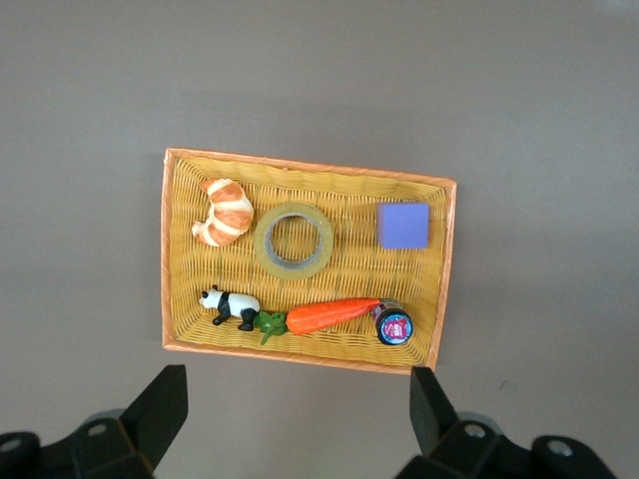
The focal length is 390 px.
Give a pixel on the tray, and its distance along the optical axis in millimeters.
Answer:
(349, 275), 596 millimeters

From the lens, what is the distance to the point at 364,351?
1.892 ft

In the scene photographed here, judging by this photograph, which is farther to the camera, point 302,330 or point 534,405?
point 534,405

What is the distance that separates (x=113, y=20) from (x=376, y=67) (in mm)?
382

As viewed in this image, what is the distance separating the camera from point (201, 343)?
21.90 inches

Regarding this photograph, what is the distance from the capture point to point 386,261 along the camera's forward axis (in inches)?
23.30

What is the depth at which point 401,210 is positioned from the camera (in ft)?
1.70

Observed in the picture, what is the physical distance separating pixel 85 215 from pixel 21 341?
237 mm

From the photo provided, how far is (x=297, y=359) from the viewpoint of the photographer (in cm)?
54.8

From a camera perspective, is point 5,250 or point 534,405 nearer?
point 5,250

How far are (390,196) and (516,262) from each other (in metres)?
0.23

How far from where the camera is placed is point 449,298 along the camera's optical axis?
0.61 meters

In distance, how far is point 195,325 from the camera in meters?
0.58

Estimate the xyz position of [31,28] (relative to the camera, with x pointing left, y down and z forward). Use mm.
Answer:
(414, -306, 547)

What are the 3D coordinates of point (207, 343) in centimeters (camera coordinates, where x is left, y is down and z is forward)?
(16.7, 14.4, 55.7)

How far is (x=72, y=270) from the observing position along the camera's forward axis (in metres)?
0.60

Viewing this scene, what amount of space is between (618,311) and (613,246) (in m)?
0.11

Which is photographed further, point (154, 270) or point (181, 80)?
point (154, 270)
